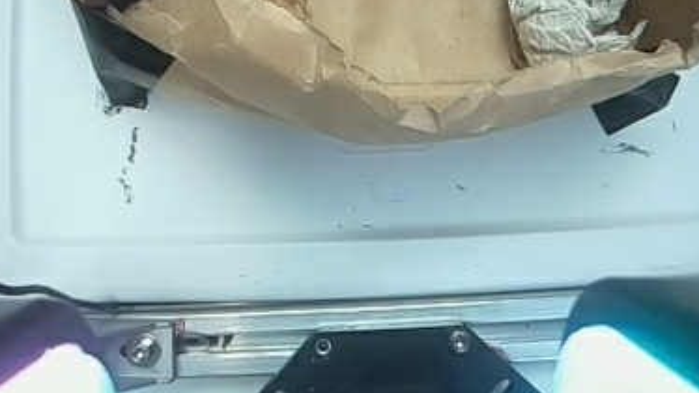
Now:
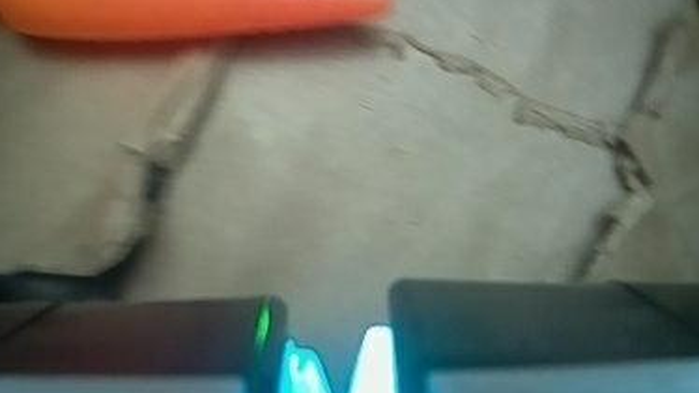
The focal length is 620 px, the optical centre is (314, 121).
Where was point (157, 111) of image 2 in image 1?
out of view
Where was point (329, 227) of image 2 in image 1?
out of view
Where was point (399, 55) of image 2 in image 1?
out of view
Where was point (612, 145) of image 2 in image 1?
out of view
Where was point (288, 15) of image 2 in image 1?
out of view
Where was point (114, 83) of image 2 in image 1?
out of view
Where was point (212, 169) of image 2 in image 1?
out of view
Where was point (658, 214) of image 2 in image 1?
out of view
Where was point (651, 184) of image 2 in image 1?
out of view
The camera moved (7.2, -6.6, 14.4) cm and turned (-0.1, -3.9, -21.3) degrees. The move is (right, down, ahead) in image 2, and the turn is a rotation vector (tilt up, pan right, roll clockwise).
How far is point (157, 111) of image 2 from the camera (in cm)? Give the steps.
Same point in image 1: out of view, so can't triangulate
Estimated depth ~ 15.3 cm
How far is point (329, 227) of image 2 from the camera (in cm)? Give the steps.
Same point in image 1: out of view, so can't triangulate
Estimated depth ~ 15.5 cm
